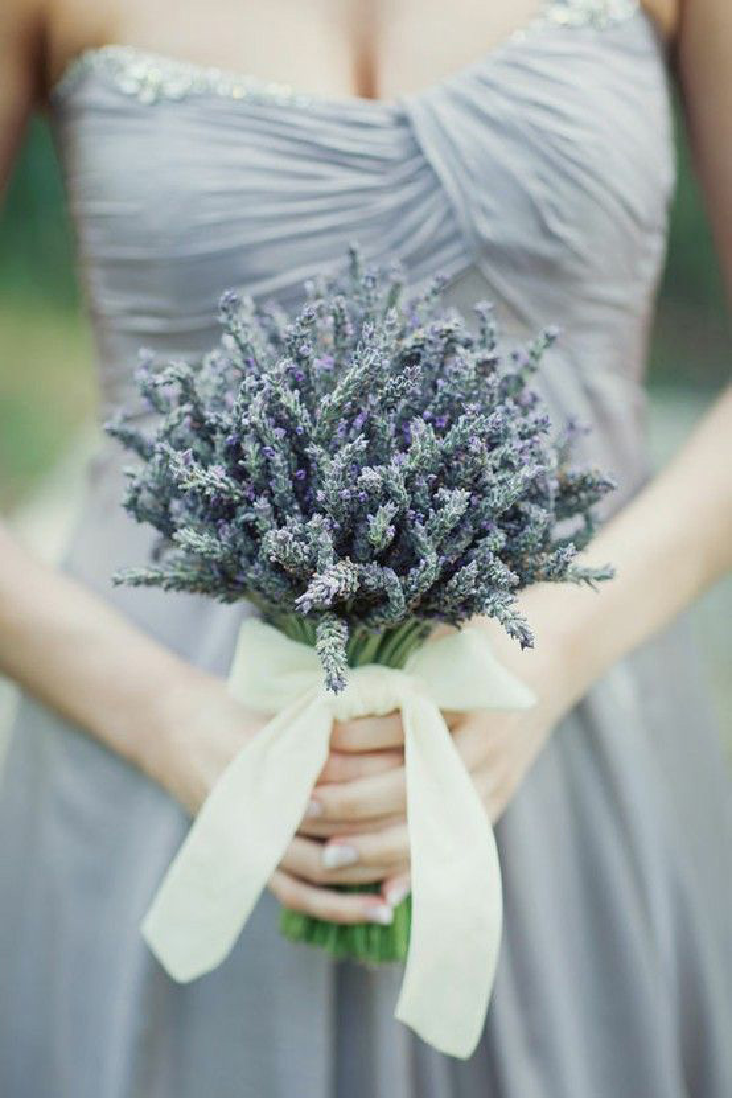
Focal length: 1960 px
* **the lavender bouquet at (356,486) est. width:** 21.4cm
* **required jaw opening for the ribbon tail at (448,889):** 4.0cm
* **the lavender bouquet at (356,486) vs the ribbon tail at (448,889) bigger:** the lavender bouquet
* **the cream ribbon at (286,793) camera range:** 94.2cm
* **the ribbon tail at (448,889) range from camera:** 91.4cm
